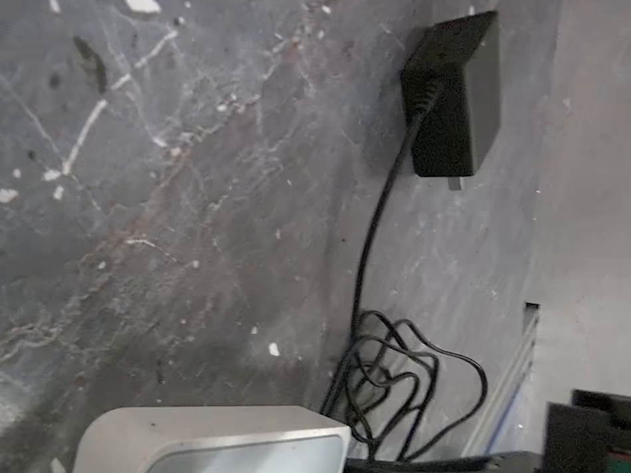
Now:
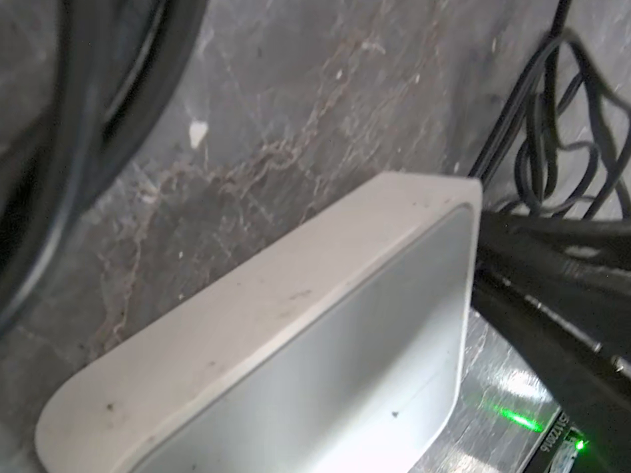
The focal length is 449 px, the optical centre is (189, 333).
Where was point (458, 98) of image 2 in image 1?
[248, 275]
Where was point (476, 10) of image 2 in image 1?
[256, 209]
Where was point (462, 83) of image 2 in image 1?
[250, 264]
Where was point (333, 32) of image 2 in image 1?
[93, 232]
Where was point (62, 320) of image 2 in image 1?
out of view
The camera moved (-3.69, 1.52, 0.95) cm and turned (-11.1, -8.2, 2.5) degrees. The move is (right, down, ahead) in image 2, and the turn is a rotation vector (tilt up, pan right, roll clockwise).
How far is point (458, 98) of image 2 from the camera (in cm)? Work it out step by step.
Match in image 1: (248, 275)
Lens distortion: small, but non-square pixels can throw off triangulation
Depth by eye ~ 12.2 cm
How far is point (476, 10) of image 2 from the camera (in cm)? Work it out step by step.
Match in image 1: (256, 209)
Lens distortion: small, but non-square pixels can throw off triangulation
Depth by eye ~ 11.5 cm
